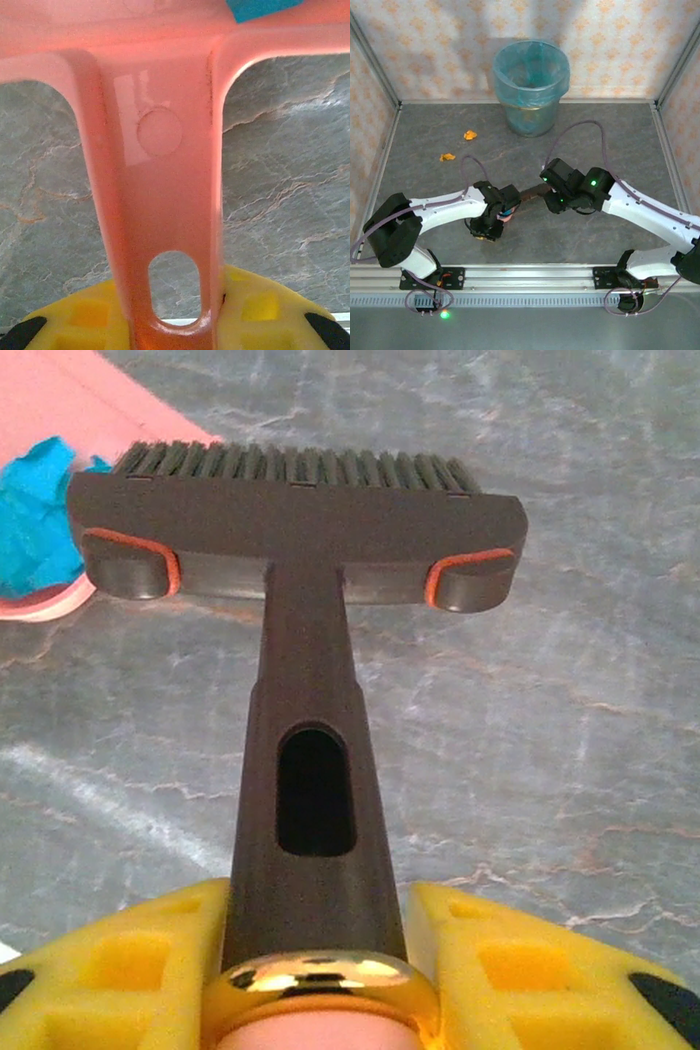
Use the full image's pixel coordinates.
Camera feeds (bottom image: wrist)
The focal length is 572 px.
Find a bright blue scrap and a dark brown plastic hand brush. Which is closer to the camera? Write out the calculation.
Bright blue scrap: at (25, 510), depth ≈ 25.5 cm
Dark brown plastic hand brush: at (310, 510), depth ≈ 17.3 cm
Comparison: 17.3 < 25.5
Closer to the camera: dark brown plastic hand brush
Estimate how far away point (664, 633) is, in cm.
25.5
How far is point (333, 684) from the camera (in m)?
0.111
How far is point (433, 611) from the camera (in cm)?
25.9
